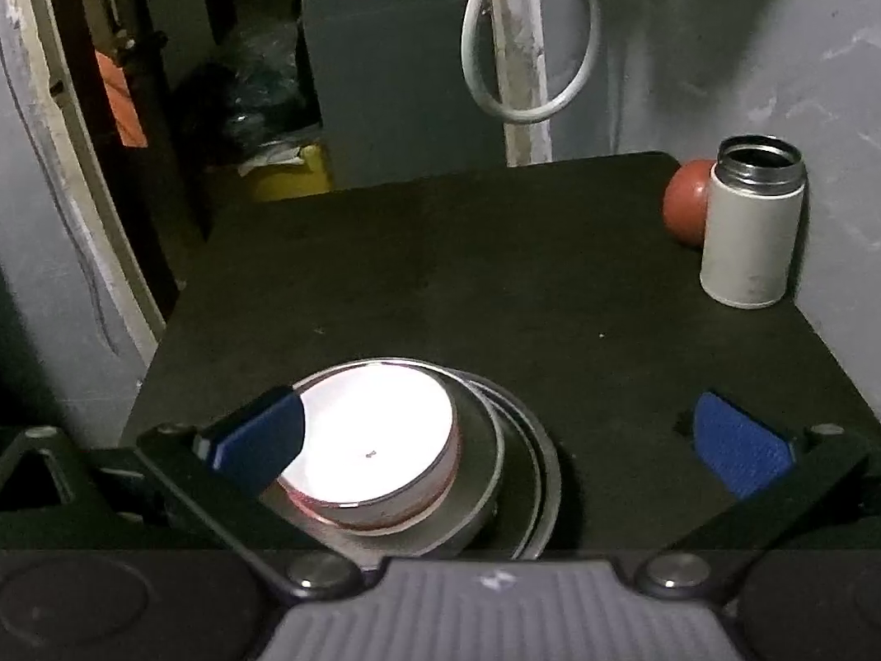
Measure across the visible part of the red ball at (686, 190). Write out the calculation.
Actual span: about 6.4 cm
Opposite edges: (680, 241), (691, 159)
Apparent span = sqrt((691 - 680)^2 + (241 - 159)^2) = 83 px
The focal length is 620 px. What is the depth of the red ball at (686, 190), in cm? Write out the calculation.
Distance = focal length * actual span / apparent span = 620 * 6.4 / 83 = 47.8 cm
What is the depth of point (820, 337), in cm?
38.4
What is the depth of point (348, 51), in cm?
113.3
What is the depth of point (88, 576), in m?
0.044
